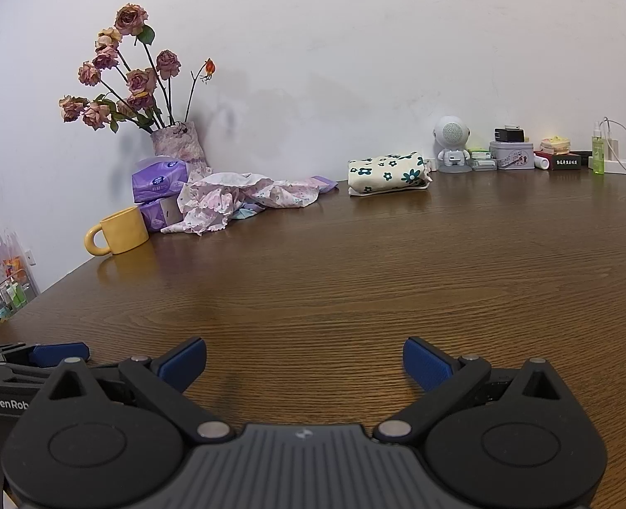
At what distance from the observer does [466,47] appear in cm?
57.6

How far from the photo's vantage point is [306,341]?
0.205 metres

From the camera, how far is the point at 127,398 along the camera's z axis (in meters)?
0.072

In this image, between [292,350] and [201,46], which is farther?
[201,46]

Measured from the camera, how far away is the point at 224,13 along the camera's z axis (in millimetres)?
636

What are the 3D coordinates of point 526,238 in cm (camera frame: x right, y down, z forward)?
(22.8, -1.8, 27.4)

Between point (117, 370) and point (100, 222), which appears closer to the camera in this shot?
point (117, 370)

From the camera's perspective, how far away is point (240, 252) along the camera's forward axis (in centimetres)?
39.9

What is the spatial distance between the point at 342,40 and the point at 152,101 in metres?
0.487

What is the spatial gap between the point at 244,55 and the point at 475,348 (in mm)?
831

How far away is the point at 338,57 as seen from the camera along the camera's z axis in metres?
0.657

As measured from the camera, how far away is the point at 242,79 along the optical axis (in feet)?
2.347

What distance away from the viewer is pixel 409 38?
1.974 feet

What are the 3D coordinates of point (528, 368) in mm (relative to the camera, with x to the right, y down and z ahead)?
(63, 33, 70)

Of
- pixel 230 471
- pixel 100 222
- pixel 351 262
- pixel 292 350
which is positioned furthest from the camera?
pixel 100 222

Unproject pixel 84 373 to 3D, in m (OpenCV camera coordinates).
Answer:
(-0.062, 0.032, 0.063)

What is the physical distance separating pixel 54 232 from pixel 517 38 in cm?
187.8

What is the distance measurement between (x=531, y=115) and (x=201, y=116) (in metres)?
0.901

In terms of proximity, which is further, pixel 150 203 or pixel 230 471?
pixel 150 203

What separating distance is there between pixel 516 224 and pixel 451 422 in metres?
0.346

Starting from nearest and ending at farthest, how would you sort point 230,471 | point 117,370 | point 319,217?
1. point 230,471
2. point 117,370
3. point 319,217

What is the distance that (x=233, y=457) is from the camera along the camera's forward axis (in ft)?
0.151

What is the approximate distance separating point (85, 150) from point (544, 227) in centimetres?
131.7
